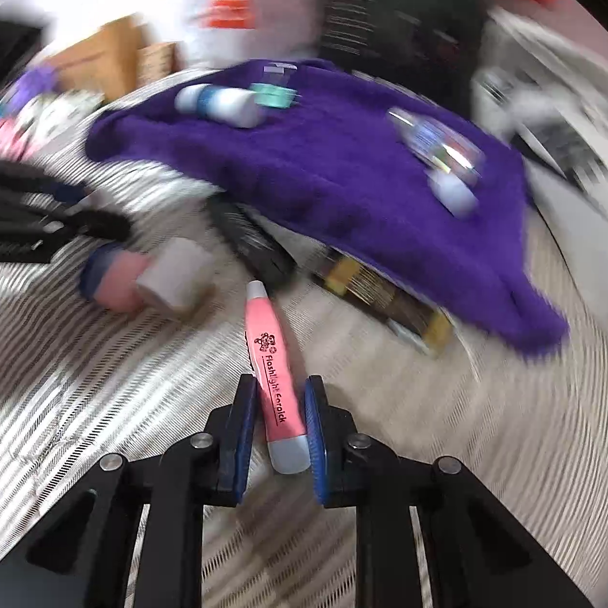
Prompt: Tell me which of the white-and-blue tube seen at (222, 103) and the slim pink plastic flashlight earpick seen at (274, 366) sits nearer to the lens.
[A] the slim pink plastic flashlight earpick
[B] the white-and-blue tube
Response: [A]

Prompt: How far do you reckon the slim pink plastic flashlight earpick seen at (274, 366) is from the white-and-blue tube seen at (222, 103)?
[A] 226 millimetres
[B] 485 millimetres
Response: [A]

